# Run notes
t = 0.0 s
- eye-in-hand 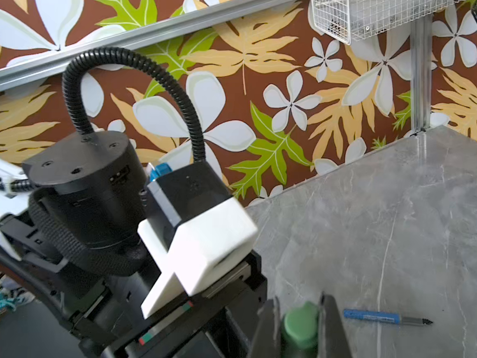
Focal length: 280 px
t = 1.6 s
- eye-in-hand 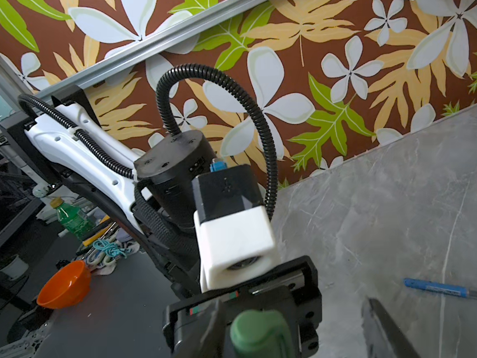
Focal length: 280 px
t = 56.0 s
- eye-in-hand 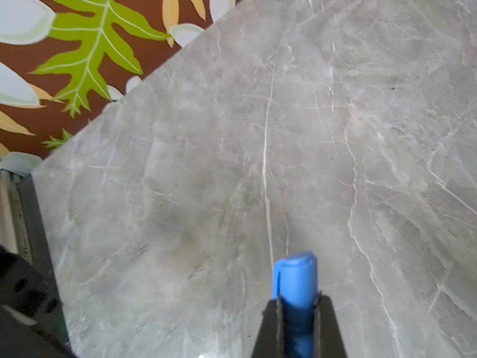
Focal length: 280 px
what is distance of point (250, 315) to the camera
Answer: Around 29.1 cm.
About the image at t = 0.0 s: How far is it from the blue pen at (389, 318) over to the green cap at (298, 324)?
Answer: Around 38.5 cm.
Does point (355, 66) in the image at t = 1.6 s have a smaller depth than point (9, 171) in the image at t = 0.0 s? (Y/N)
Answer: N.
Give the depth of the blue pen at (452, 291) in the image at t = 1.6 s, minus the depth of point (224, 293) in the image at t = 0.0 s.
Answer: 16.0 cm.
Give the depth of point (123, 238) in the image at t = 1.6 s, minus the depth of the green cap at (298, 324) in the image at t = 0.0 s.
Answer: 77.0 cm.
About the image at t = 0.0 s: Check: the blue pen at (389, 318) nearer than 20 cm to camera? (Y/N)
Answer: N.
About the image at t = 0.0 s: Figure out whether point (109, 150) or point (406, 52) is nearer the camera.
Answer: Point (109, 150).
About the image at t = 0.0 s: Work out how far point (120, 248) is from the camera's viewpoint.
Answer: Around 20.8 cm.
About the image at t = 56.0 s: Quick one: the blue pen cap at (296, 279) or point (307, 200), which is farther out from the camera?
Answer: Point (307, 200).
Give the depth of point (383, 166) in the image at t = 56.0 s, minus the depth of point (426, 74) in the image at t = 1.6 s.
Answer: -31.0 cm.
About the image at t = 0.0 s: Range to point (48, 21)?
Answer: Around 52.1 cm.
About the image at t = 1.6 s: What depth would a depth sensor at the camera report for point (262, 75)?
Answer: Around 61.7 cm.
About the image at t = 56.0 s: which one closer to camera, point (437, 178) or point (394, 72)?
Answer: Point (437, 178).
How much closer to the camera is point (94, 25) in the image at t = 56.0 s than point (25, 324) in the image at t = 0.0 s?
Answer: 14.7 cm.
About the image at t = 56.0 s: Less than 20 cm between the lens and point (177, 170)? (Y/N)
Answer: N.
